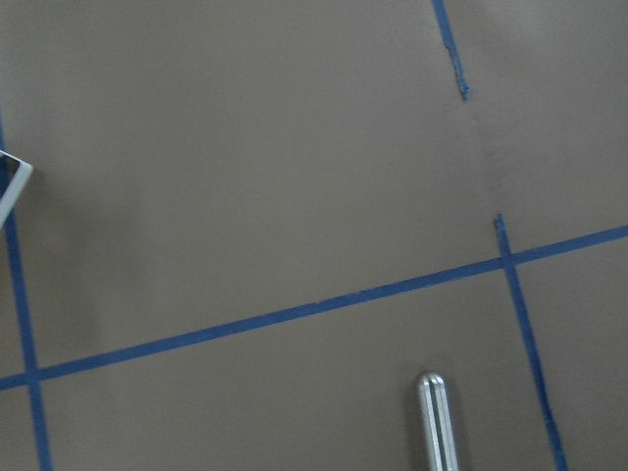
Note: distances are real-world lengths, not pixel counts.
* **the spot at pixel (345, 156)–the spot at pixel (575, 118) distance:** 21.0 centimeters
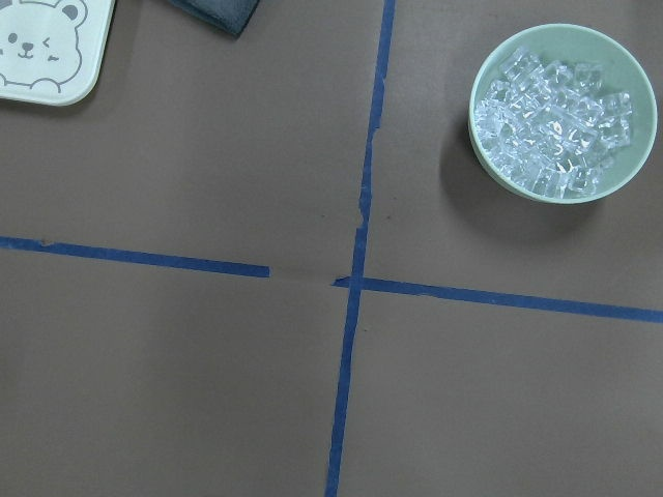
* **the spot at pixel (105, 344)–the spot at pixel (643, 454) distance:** 44.1 centimeters
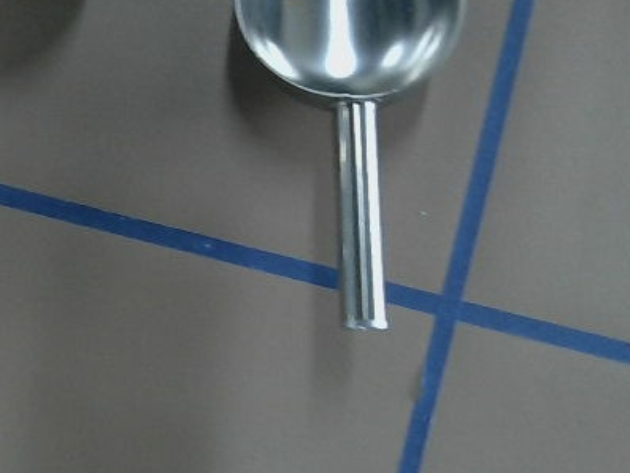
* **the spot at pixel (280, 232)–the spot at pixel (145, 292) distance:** 7.1 centimeters
